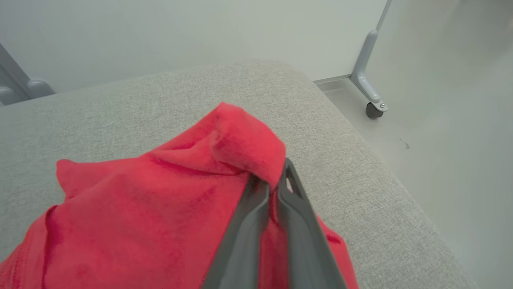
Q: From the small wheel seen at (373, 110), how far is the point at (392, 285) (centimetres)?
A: 66.4 centimetres
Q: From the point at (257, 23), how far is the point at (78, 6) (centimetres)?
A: 38.8 centimetres
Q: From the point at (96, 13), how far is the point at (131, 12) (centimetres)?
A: 6.4 centimetres
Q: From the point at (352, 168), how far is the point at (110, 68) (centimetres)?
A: 59.2 centimetres
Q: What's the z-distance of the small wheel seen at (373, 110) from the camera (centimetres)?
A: 73.2 centimetres
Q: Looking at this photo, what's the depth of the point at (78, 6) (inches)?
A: 17.3 inches
